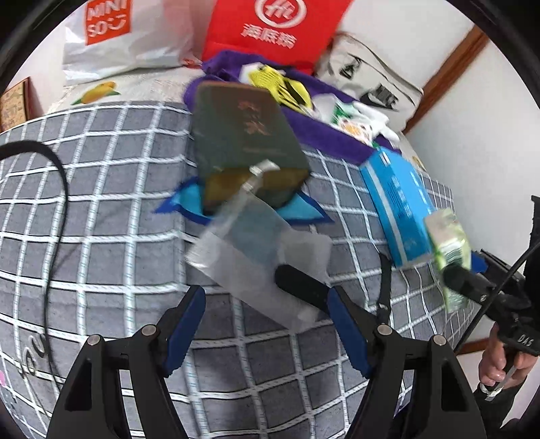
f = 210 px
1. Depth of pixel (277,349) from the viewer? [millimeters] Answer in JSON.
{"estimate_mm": 139}
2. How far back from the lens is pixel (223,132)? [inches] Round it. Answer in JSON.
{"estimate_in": 5}
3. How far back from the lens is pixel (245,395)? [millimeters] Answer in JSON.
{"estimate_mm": 112}
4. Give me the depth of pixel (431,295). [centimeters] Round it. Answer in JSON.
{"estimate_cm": 22}
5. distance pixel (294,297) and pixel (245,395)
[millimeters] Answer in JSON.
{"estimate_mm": 86}
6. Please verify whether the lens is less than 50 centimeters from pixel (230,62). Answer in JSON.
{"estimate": true}
